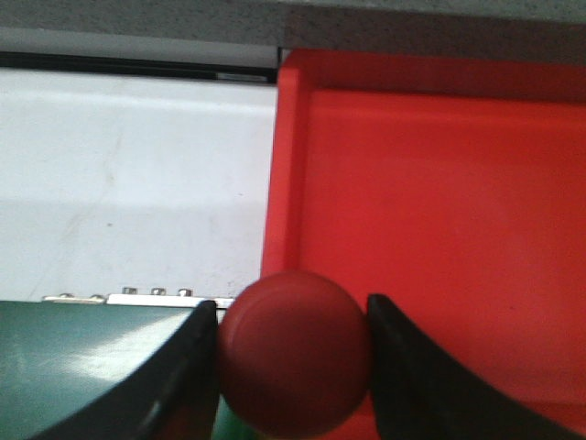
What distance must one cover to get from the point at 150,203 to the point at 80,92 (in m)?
0.11

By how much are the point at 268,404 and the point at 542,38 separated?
0.888ft

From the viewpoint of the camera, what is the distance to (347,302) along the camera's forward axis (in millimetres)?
108

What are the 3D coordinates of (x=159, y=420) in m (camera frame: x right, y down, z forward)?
(-0.019, 0.031, 0.066)

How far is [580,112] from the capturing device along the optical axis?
33.9 centimetres

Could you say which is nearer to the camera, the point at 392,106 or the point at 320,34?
the point at 320,34

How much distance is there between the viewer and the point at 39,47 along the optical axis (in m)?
0.34

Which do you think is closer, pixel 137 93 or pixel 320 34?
pixel 320 34

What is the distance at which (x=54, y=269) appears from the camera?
0.967 ft

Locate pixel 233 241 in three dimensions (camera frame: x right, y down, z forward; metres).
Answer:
(-0.039, 0.022, 0.304)

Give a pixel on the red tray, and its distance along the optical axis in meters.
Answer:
[439, 183], 0.320 meters

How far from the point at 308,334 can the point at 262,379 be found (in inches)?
0.55

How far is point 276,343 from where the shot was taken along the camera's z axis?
10.2 cm

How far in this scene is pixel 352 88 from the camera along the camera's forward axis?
34.3cm

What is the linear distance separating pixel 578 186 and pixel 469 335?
0.447 feet

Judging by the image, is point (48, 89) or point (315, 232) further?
point (48, 89)

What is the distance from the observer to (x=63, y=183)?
0.32 metres

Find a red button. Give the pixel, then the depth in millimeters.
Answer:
[295, 363], 101 millimeters

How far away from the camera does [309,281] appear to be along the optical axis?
0.362 ft
